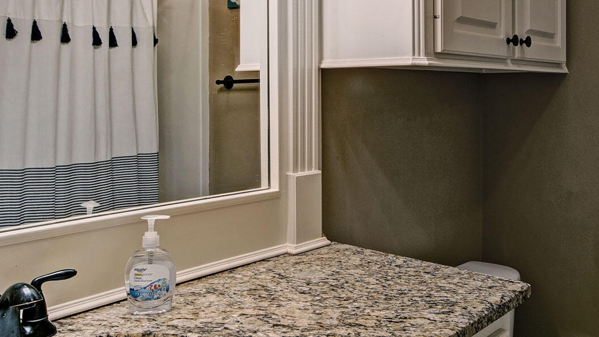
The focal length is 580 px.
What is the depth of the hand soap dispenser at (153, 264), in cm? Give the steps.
Endpoints: (149, 214), (148, 314)
Actual size ≈ 16.7 cm
Apparent size = √((149 - 148)² + (314 - 214)²) = 100 px
Depth = focal length · actual size / apparent size = 580 · 16.7 / 100 = 96.9 cm
